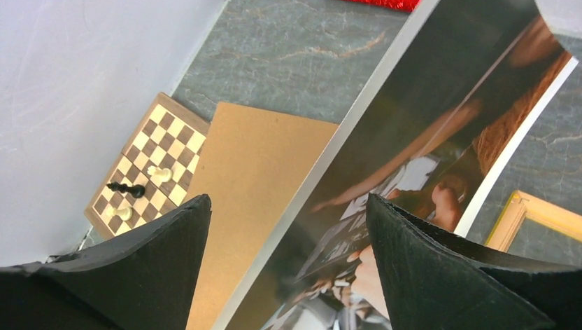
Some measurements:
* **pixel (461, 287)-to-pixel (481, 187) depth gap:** 262 millimetres
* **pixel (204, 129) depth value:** 523 millimetres
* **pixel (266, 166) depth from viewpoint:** 455 millimetres
